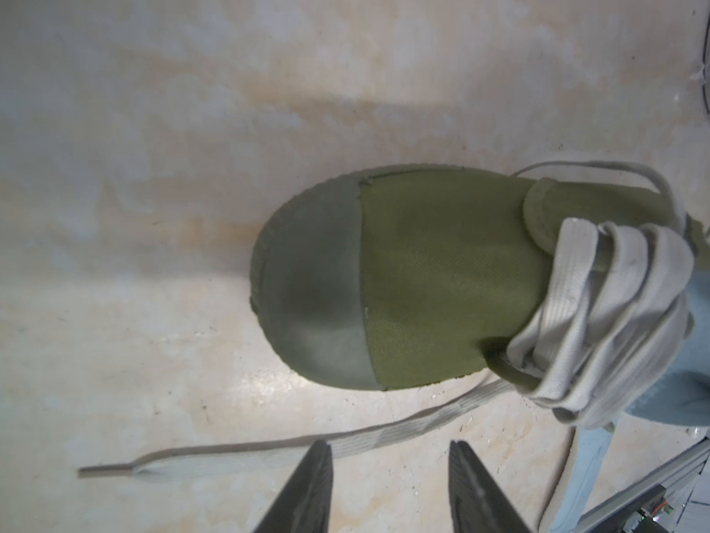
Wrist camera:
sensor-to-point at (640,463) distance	15.3 in
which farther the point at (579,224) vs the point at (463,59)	the point at (463,59)
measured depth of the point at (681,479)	18.9 in
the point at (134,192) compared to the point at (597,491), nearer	the point at (134,192)
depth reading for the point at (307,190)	5.1 in
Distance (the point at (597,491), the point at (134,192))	21.6 in
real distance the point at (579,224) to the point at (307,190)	4.1 in
